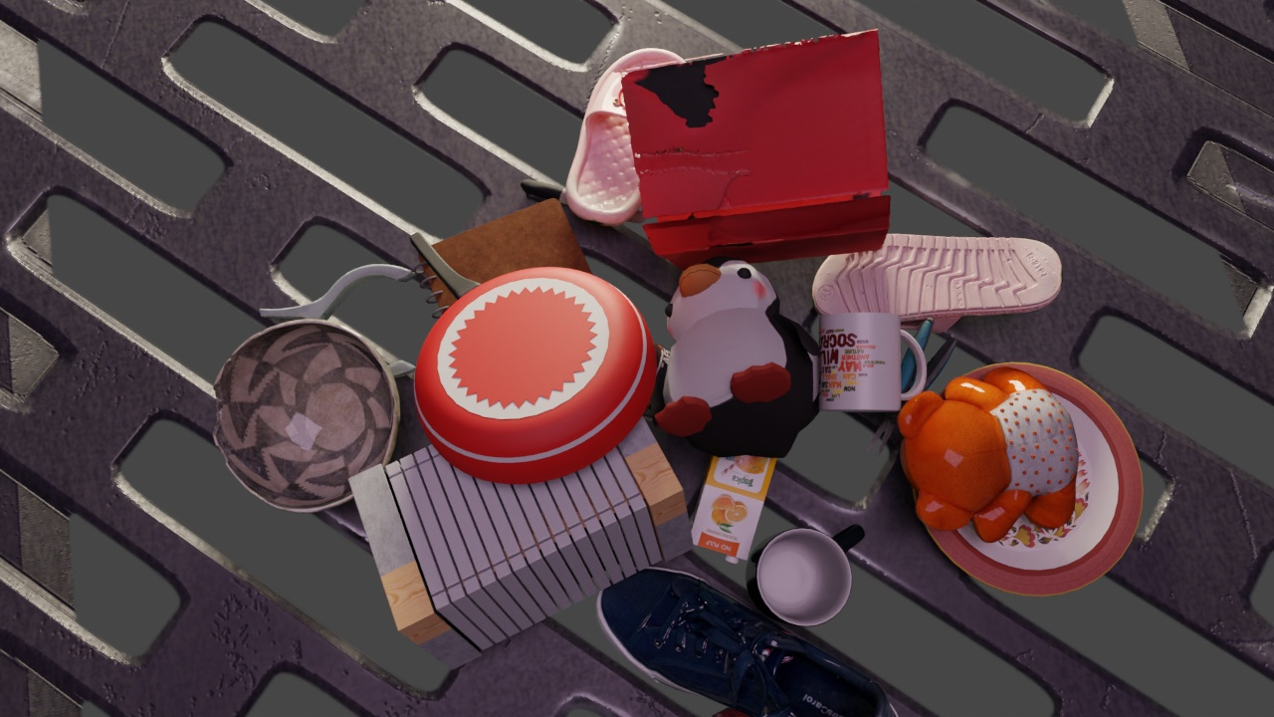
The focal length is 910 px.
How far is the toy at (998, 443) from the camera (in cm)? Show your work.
Edges: (901, 454), (1078, 454)
True span across the view ≈ 16.7 cm
Span in pixels = 1078 - 901 = 177 px
Depth = focal length · true span / span in pixels = 910 · 16.7 / 177 = 85.9 cm
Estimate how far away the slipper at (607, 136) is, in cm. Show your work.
Edges: (646, 48), (595, 222)
True span across the view ≈ 19.1 cm
Span in pixels = √((646 - 595)² + (222 - 48)²) = 181 px
Depth = focal length · true span / span in pixels = 910 · 19.1 / 181 = 96.0 cm
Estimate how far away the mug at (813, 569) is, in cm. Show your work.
Edges: (748, 580), (851, 579)
True span across the view ≈ 9.6 cm
Span in pixels = √((851 - 748)² + (580 - 579)²) = 103 px
Depth = focal length · true span / span in pixels = 910 · 9.6 / 103 = 84.8 cm
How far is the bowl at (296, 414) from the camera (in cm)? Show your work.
Edges: (306, 318), (306, 512)
True span across the view ≈ 18.6 cm
Span in pixels = 512 - 318 = 194 px
Depth = focal length · true span / span in pixels = 910 · 18.6 / 194 = 87.2 cm
